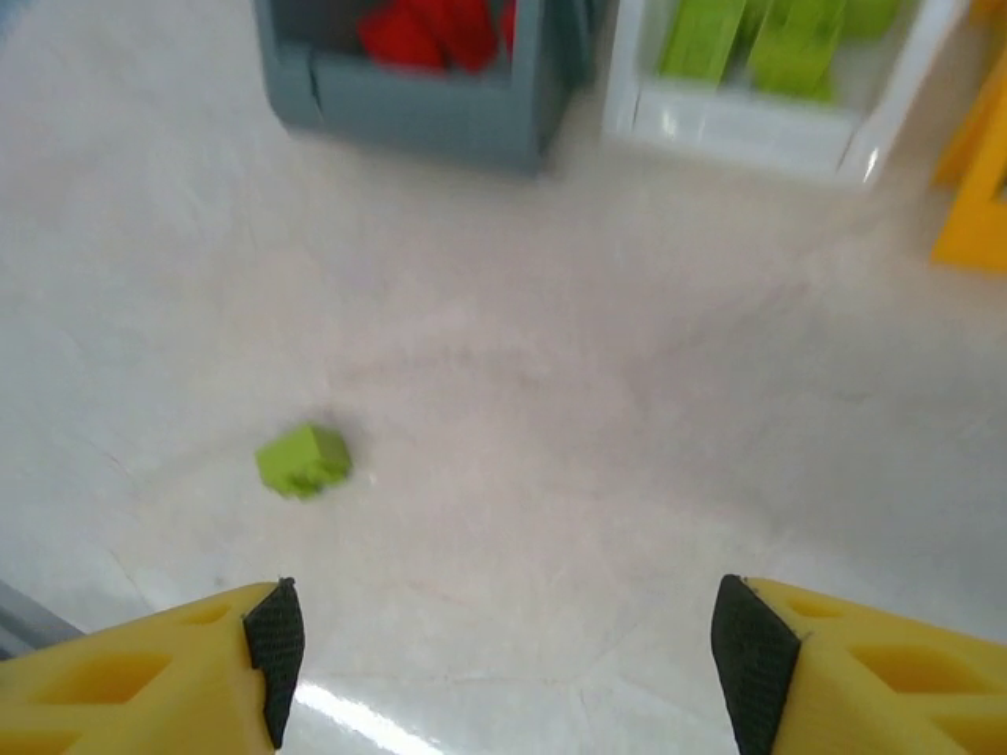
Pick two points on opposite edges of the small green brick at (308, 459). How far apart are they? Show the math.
Actual span ≈ 4.1 cm
Edge pixels: (263, 482), (343, 442)
Span in the image = √((343 − 263)² + (482 − 442)²) = 89 px
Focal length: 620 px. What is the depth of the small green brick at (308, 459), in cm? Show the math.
Distance from the camera = focal length × actual span / span in the image = 620 × 4.1 / 89 = 28.6 cm
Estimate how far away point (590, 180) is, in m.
0.319
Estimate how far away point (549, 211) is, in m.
0.319
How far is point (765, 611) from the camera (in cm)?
7.6
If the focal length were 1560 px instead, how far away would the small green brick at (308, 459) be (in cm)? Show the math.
Distance from the camera = focal length × actual span / span in the image = 1560 × 4.1 / 89 = 71.9 cm
